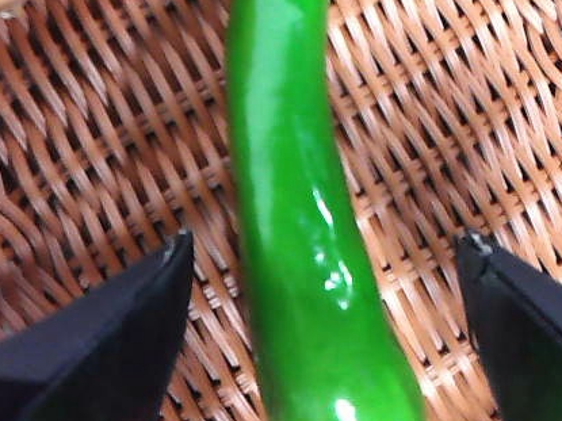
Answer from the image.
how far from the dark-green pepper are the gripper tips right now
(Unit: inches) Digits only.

1.1

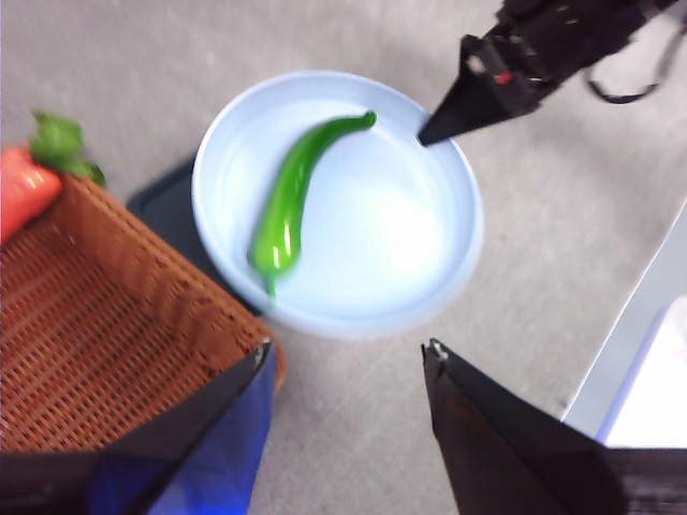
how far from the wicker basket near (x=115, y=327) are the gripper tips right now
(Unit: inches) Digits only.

11.9

